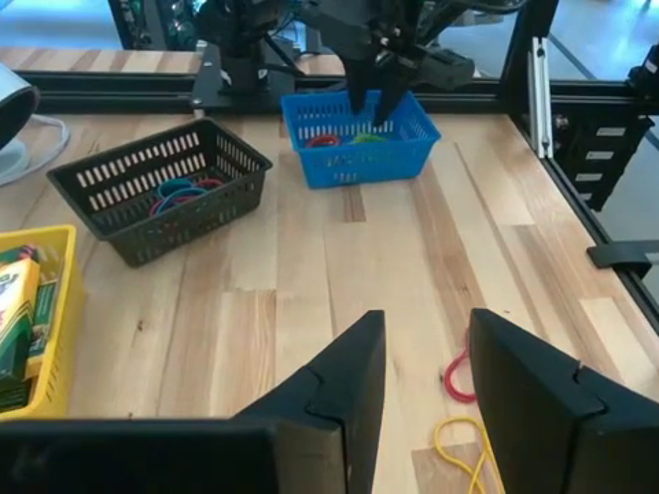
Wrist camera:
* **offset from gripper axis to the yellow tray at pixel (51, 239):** left 0.26 metres, down 0.05 metres
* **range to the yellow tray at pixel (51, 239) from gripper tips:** 0.34 metres
